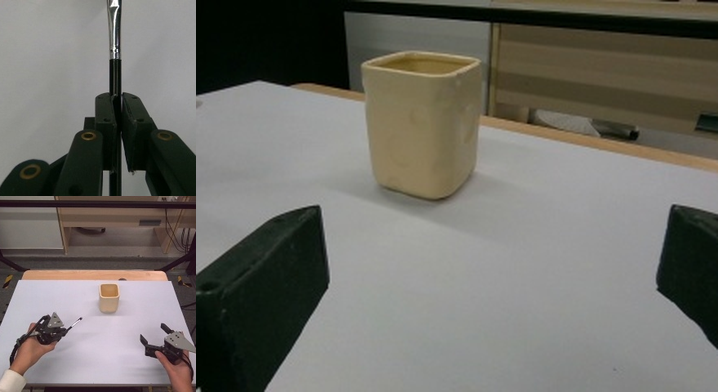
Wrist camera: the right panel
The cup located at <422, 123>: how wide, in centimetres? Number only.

9.7

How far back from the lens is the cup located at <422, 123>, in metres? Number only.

0.268

